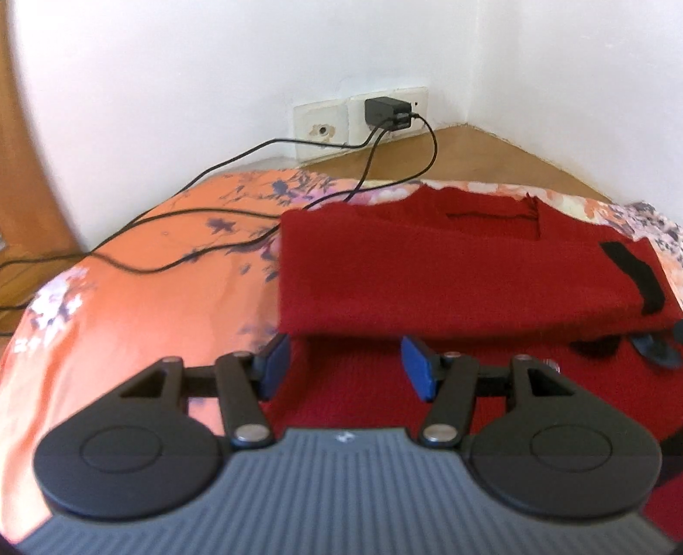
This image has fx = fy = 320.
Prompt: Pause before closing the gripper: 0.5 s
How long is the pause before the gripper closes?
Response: The pause before the gripper closes is 0.5 s.

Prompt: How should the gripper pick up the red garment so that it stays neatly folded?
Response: Pinch the folded layers together gently

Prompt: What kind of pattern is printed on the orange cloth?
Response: A floral pattern

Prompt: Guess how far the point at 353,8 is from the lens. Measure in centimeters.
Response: 34

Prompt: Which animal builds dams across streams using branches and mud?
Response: The beaver

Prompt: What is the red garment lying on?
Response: It is lying on an orange cloth spread out near a white wall.

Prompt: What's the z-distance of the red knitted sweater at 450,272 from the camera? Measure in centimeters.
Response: 26

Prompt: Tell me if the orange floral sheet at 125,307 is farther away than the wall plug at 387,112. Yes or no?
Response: No.

